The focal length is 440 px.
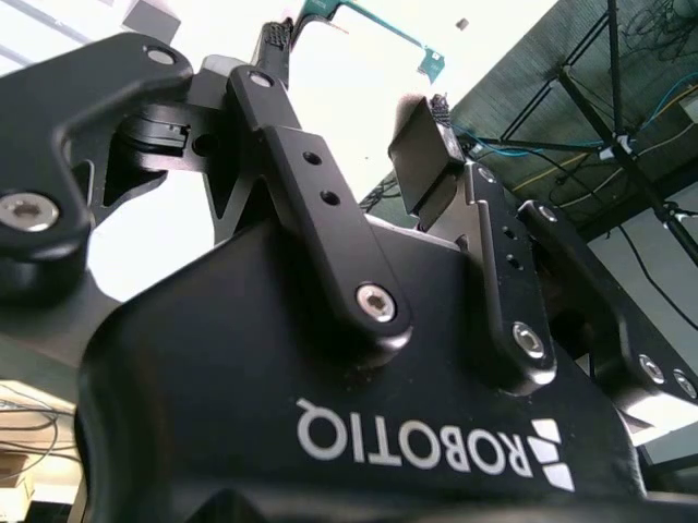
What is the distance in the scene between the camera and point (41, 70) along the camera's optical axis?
8.2cm

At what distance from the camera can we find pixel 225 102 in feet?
0.37

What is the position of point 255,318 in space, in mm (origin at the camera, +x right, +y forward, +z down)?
(-15, 70, 9)

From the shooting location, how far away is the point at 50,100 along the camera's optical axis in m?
0.08

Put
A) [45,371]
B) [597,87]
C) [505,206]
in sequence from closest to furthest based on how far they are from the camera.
[45,371] → [505,206] → [597,87]

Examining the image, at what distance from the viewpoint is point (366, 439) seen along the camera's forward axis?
0.06 metres

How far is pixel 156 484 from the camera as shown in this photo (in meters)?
0.05

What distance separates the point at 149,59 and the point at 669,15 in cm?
143.8

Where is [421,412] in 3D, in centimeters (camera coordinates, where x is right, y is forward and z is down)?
(1.2, 7.0, 2.5)

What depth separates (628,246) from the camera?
1.26m

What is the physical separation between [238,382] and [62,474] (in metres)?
1.80

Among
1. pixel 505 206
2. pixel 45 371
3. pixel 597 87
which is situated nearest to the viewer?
pixel 45 371

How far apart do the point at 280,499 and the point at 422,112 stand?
0.13 m

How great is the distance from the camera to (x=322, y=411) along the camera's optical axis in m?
0.06

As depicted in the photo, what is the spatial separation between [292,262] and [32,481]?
1.83 m

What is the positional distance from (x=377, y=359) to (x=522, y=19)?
0.30 metres

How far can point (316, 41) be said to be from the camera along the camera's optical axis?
0.14 metres

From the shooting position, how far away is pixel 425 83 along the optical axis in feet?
0.50

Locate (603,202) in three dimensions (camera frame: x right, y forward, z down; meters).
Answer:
(0.915, 1.524, -0.206)

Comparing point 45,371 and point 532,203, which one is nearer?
point 45,371

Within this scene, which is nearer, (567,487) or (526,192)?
(567,487)

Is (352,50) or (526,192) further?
(526,192)

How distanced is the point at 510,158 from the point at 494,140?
0.557 ft
